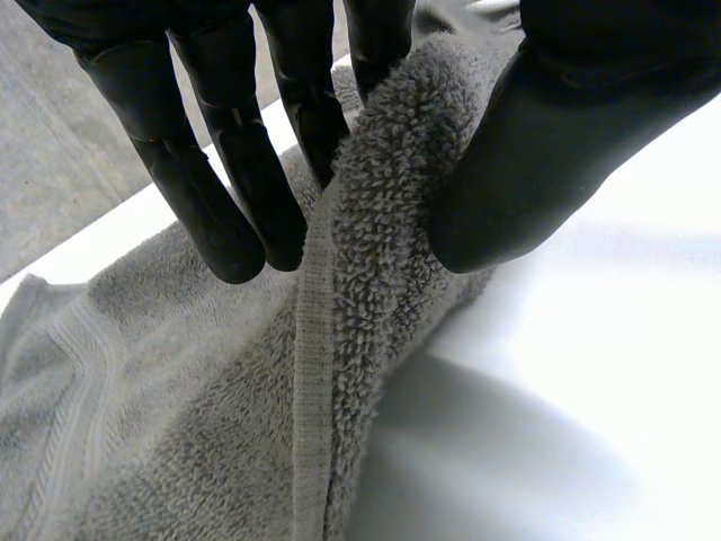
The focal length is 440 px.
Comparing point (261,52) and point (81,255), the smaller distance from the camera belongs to point (81,255).
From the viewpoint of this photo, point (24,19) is 56.2 cm away.
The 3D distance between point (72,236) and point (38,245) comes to 4.2 cm.
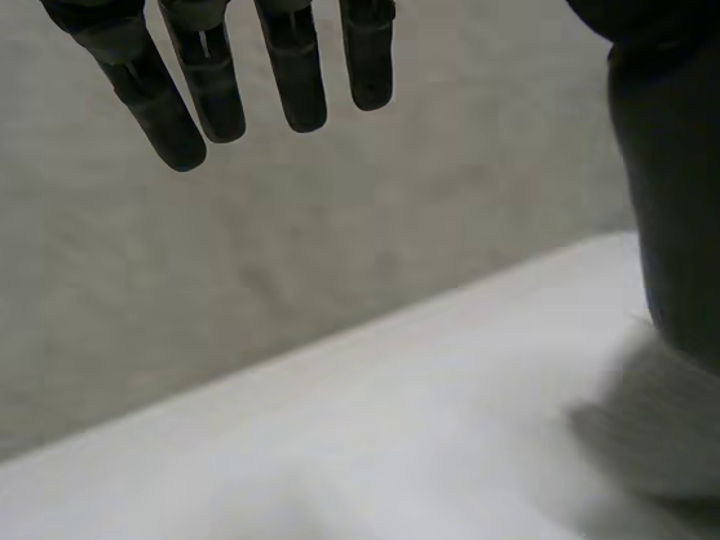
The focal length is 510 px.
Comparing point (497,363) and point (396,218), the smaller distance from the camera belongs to point (497,363).
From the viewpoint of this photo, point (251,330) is 64.4 cm away.
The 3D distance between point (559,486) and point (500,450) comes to 5.6 cm.
